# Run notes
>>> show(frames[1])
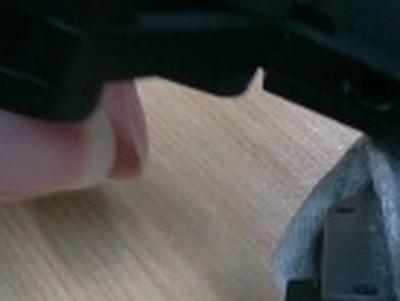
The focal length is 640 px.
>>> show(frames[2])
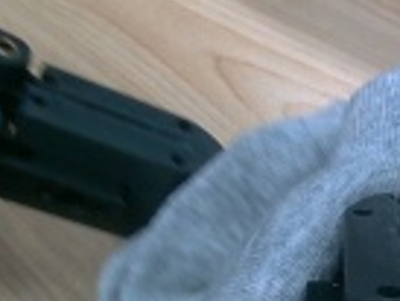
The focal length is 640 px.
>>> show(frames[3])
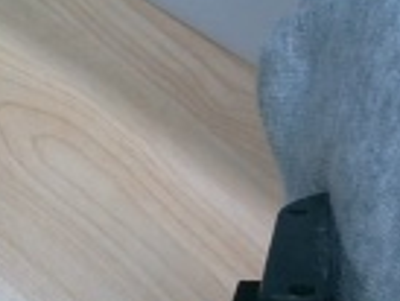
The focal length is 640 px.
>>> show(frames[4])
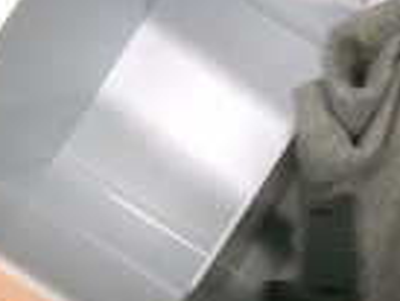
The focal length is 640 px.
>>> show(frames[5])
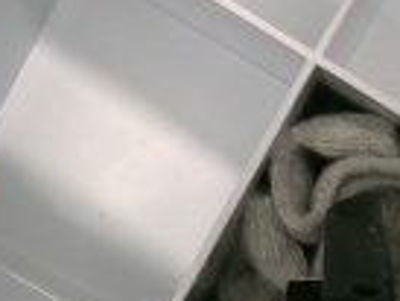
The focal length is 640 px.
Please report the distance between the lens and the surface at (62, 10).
Approx. 152 mm
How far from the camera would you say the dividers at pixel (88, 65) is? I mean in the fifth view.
Approx. 151 mm
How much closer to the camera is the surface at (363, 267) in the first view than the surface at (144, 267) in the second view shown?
26 mm
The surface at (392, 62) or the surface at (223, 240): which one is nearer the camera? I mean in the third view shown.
The surface at (392, 62)
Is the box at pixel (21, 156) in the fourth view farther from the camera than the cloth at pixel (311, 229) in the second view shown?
Yes
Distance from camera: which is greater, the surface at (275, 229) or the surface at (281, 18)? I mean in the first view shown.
The surface at (275, 229)
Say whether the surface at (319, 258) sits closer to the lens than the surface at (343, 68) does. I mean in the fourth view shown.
Yes
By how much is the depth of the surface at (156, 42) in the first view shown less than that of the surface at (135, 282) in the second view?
30 mm
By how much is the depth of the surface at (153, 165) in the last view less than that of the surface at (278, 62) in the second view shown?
44 mm
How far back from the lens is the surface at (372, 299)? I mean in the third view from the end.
Approx. 82 mm
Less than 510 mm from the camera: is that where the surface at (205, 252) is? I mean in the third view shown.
Yes
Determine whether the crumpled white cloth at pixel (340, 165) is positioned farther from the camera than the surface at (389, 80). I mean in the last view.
No
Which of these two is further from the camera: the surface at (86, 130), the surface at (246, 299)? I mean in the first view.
The surface at (246, 299)
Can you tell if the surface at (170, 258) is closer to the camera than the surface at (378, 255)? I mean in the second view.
No
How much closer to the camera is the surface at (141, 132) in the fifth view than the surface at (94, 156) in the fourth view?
43 mm
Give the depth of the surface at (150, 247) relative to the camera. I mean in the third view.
Approx. 239 mm
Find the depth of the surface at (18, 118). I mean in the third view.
Approx. 270 mm
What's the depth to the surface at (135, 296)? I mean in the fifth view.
Approx. 148 mm
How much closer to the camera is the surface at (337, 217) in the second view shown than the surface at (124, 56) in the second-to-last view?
106 mm
